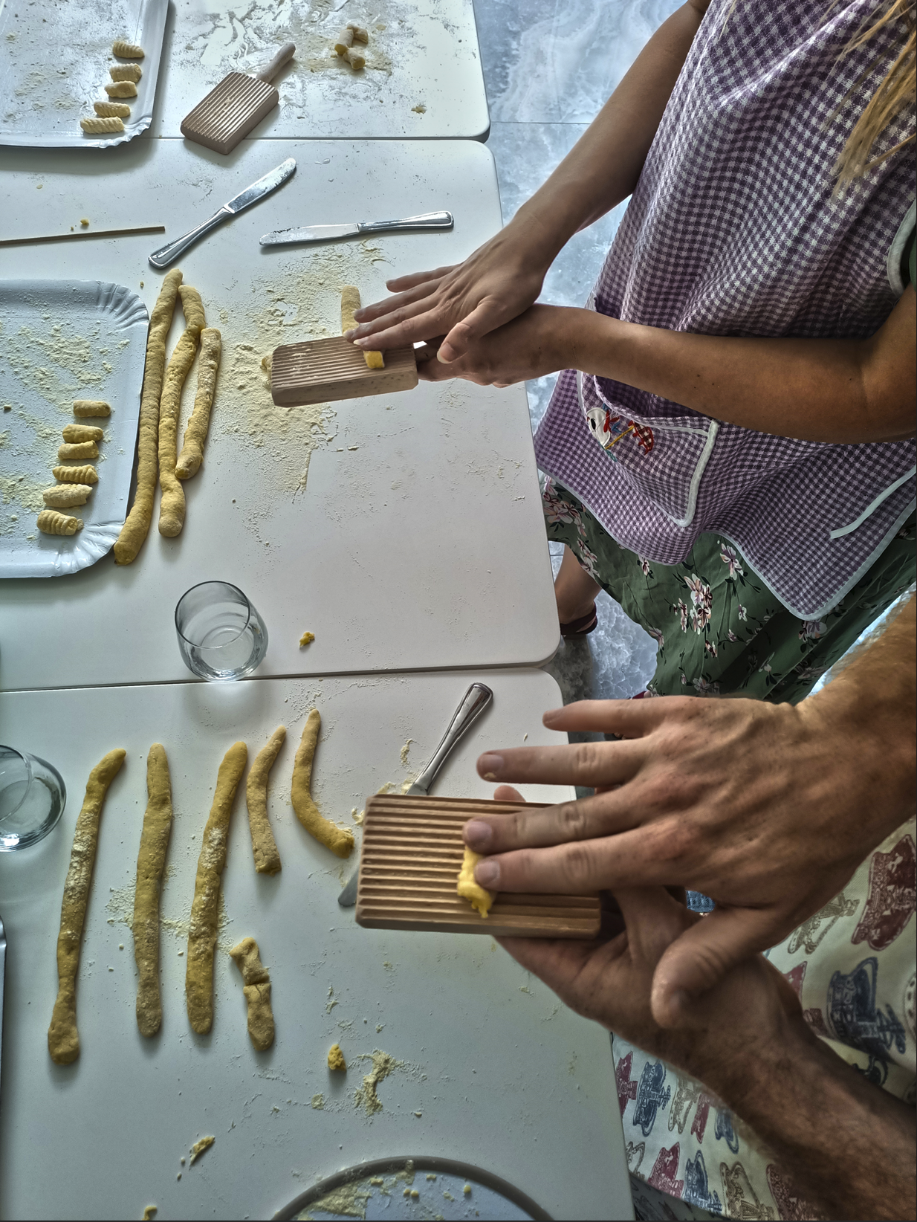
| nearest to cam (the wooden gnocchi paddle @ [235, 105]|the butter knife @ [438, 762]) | The butter knife |
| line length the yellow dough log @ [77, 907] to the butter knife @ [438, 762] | 29 centimeters |
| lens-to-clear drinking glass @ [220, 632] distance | 95 centimeters |
